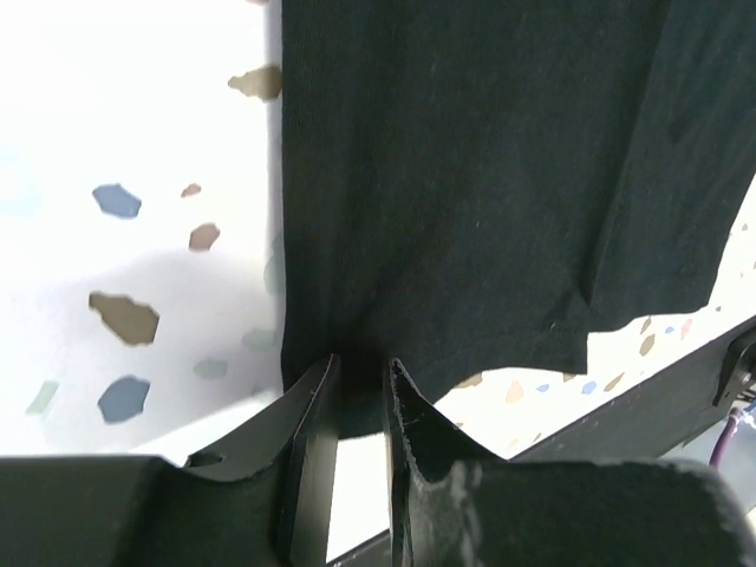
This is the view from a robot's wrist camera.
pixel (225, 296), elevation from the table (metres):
0.000
